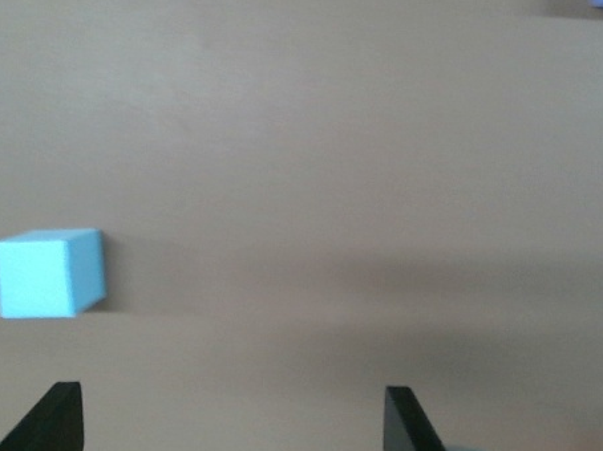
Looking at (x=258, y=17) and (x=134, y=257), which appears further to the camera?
(x=134, y=257)

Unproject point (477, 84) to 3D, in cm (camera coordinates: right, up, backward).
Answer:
(14.1, 11.4, -41.7)

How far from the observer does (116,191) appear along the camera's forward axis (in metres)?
0.434

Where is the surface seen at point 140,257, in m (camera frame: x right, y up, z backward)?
(-0.141, -0.028, -0.443)

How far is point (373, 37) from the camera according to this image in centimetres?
41.3

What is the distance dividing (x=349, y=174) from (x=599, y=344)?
0.835ft

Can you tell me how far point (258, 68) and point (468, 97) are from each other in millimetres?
172

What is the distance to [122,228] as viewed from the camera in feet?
1.441

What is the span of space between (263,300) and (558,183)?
26.2cm

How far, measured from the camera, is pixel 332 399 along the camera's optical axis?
0.459 meters

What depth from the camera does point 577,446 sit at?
0.461 meters

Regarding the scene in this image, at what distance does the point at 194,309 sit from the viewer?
1.472 feet

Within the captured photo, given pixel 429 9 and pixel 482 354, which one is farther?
pixel 482 354

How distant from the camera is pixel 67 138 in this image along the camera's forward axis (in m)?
0.428

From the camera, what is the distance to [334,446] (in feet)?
1.526

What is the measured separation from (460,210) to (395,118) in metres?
0.093

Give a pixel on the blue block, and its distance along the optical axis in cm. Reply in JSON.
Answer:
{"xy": [45, 273], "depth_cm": 38.3}
